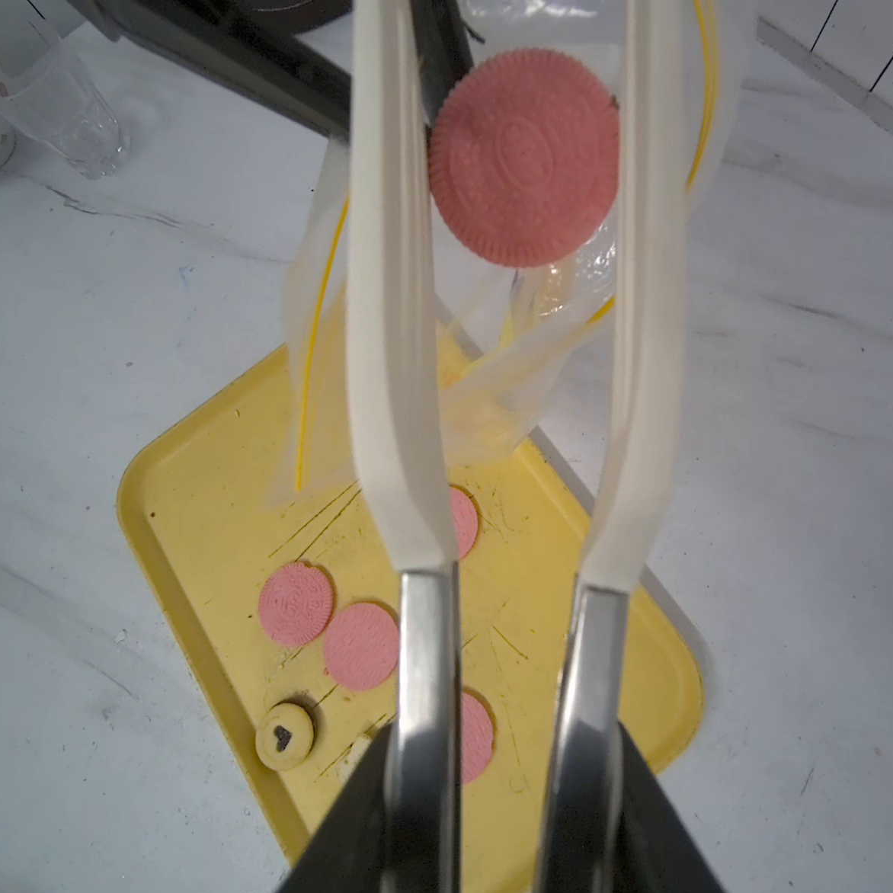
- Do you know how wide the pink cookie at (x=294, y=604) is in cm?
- roughly 4.2 cm
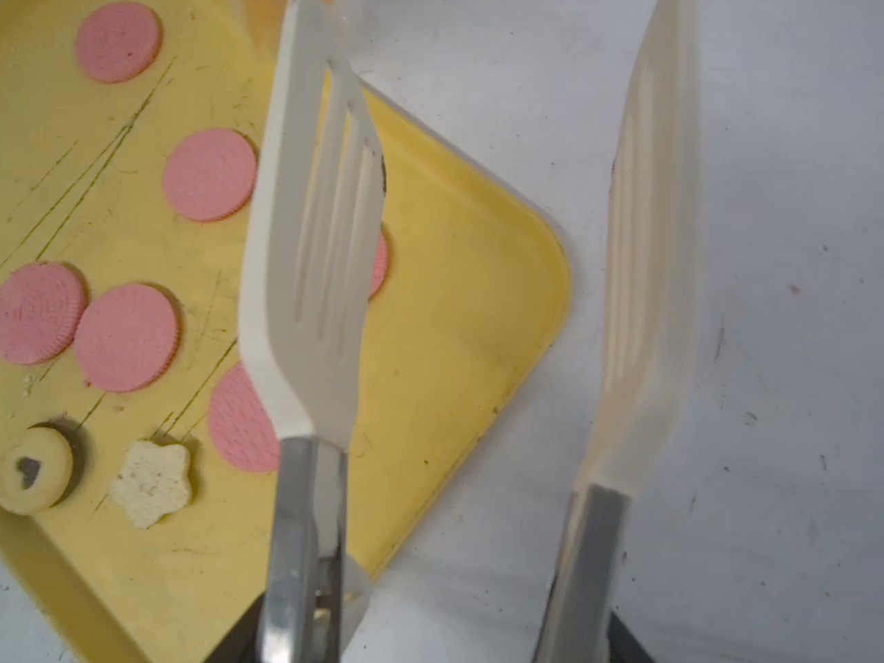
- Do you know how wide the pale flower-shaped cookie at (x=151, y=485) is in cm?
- roughly 3.0 cm
